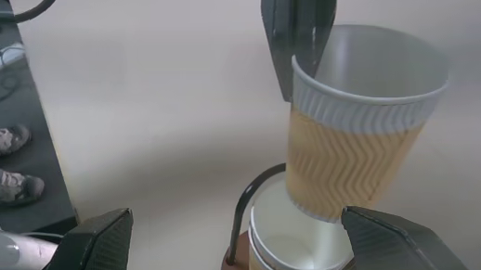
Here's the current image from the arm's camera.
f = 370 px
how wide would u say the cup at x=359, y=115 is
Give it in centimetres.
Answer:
6.3 cm.
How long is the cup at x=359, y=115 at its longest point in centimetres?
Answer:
10.1 cm.
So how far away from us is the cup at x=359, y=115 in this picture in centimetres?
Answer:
15.2 cm.
